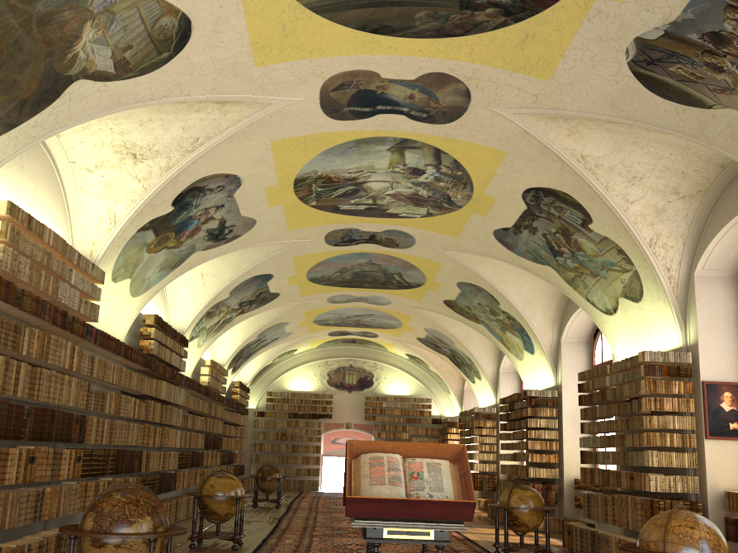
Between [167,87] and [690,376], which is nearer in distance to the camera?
[167,87]

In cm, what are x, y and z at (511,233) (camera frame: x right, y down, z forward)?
(320, -97, 1660)

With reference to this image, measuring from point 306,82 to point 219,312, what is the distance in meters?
12.3

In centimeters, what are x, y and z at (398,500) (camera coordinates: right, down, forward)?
(28, 214, 694)

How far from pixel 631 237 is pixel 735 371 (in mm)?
2946

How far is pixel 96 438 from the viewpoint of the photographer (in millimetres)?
12757

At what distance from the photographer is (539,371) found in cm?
2233

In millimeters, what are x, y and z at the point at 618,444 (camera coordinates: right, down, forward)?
(4755, 3202, 13988)

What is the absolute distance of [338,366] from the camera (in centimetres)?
3833

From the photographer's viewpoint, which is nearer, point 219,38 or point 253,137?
point 219,38

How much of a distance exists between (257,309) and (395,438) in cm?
1545

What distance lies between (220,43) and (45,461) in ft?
21.3

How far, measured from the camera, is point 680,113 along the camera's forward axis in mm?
10013

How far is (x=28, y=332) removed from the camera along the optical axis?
9792 mm

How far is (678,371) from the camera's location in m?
13.0

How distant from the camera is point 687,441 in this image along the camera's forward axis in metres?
12.7

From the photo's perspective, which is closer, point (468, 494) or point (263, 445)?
point (468, 494)

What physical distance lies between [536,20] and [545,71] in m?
1.14

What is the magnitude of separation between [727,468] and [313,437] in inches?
1025

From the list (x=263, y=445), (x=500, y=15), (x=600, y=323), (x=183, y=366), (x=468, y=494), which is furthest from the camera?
(x=263, y=445)

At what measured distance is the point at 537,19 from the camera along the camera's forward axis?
9.47 metres

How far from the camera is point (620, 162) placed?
1242cm

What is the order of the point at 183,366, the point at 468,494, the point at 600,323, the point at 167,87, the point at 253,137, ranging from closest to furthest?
the point at 468,494
the point at 167,87
the point at 253,137
the point at 600,323
the point at 183,366
